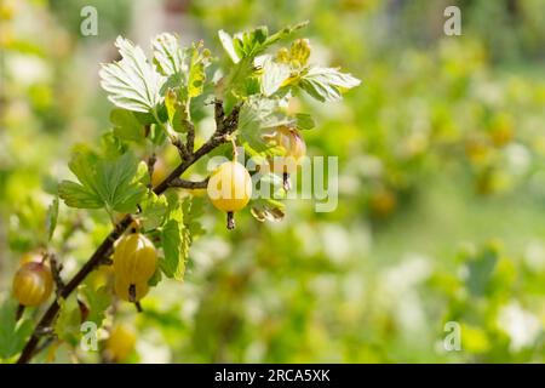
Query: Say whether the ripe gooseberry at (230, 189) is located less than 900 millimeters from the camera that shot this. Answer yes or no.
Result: Yes
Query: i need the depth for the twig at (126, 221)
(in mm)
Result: 454 millimeters
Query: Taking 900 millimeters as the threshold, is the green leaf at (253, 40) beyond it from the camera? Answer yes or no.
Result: No
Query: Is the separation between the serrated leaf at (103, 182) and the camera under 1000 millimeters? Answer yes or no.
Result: Yes
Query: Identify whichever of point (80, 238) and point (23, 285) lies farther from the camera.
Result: Point (80, 238)
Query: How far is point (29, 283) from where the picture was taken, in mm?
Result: 468 millimeters
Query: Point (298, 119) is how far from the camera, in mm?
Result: 442 millimeters
